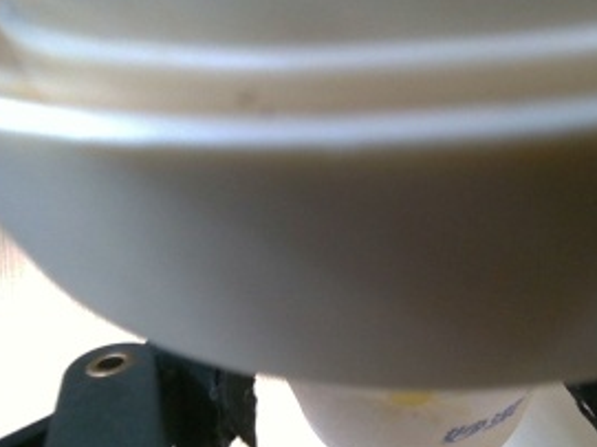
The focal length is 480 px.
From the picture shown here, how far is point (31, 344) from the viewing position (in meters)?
0.269

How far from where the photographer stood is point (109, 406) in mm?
64

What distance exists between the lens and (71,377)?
70 millimetres

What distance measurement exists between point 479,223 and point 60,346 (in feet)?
0.878

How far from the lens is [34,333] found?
0.274 m

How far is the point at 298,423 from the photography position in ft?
0.643

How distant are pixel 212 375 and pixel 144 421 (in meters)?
0.016

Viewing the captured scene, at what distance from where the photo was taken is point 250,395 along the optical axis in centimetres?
8.7

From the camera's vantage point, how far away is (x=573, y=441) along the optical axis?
16.6 cm

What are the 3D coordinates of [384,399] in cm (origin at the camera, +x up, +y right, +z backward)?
(-2.8, 1.4, -7.3)

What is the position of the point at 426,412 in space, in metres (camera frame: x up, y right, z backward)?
(-0.030, 0.020, -0.074)

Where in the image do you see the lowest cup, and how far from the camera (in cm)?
[410,432], 7.8 cm

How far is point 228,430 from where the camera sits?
80 millimetres
